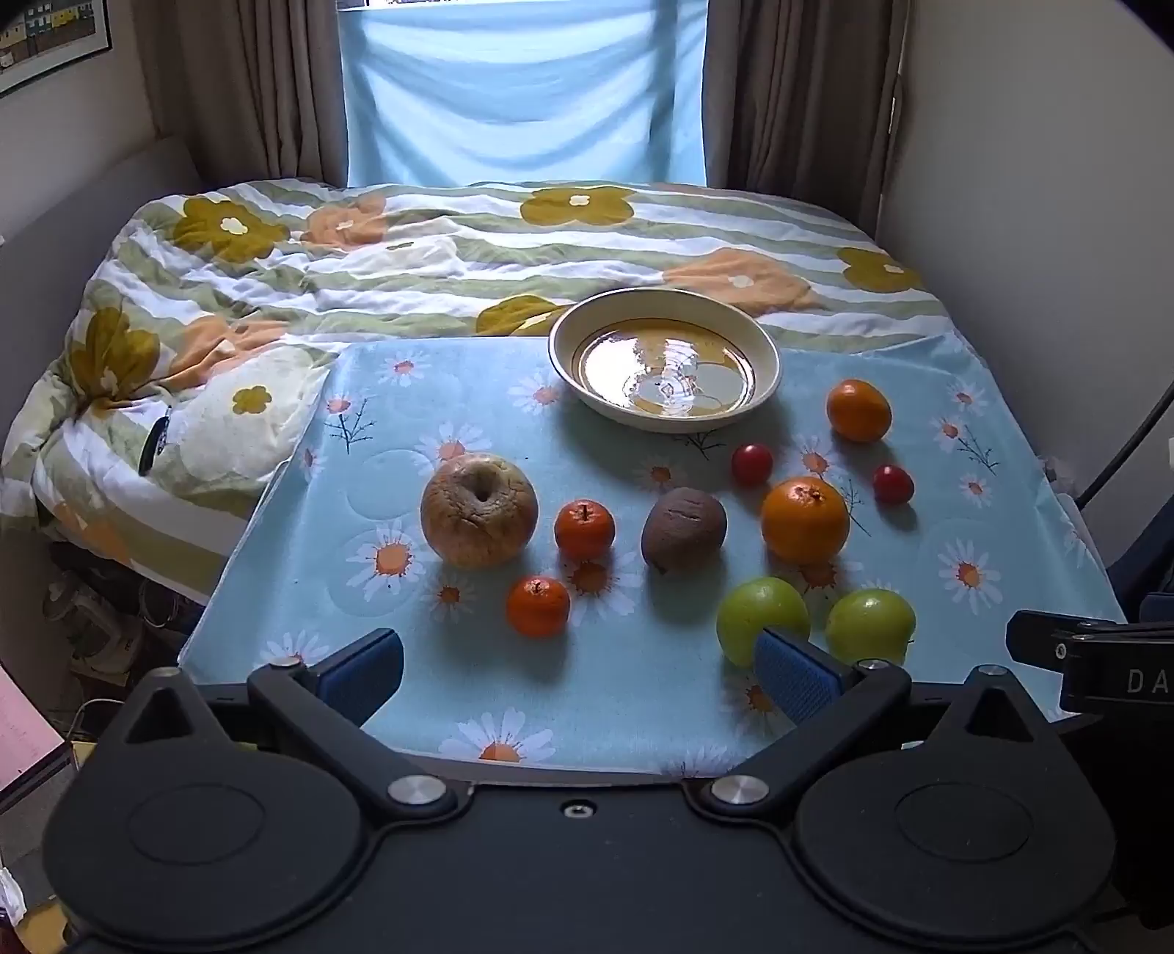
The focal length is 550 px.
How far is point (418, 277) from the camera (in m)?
0.971
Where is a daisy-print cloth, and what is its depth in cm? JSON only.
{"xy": [637, 690], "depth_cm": 29.6}
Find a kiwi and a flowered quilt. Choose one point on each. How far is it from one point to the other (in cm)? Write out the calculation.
Kiwi: pixel (682, 534), depth ≈ 32.3 cm
Flowered quilt: pixel (218, 312), depth ≈ 90.5 cm
Gap across the image ≈ 91.4 cm
Depth gap = 90.5 - 32.3 = 58.2 cm
Total distance = √(gap across the image² + depth gap²) = √(91.4² + 58.2²) = 108.4 cm
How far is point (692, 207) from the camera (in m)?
1.143
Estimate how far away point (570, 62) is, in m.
1.207
